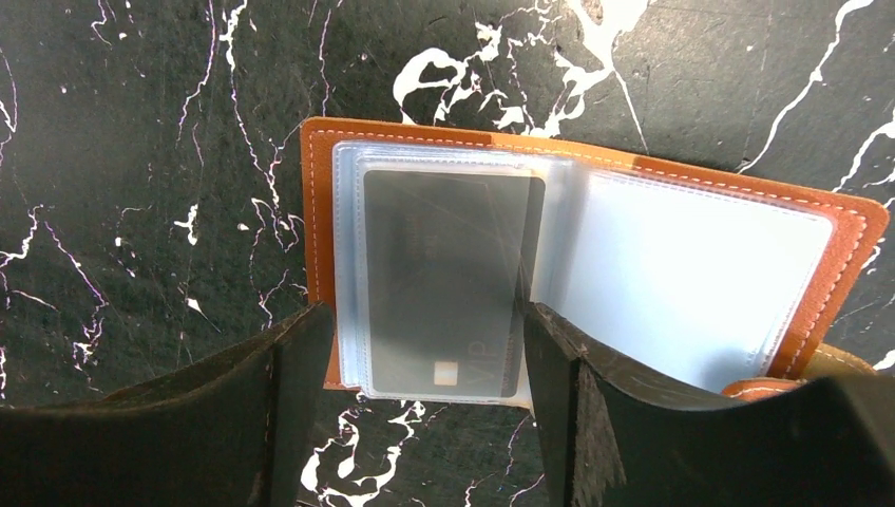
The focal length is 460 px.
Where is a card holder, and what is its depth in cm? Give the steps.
Position in the image: (694, 261)
Edge pixels: (306, 253), (841, 302)
Size in pixels = sqrt((841 - 306)^2 + (302 - 253)^2) = 537 px
Physical size: about 15.5 cm
Depth = focal length * physical size / size in pixels = 460 * 15.5 / 537 = 13.3 cm
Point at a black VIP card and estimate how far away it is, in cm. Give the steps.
Position in the image: (452, 222)
Edge pixels: (369, 281), (528, 288)
Size in pixels = sqrt((528 - 369)^2 + (288 - 281)^2) = 159 px
Physical size: about 5.3 cm
Depth = focal length * physical size / size in pixels = 460 * 5.3 / 159 = 15.3 cm
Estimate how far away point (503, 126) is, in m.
0.14
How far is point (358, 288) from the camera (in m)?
0.15
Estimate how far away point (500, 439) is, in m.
0.20
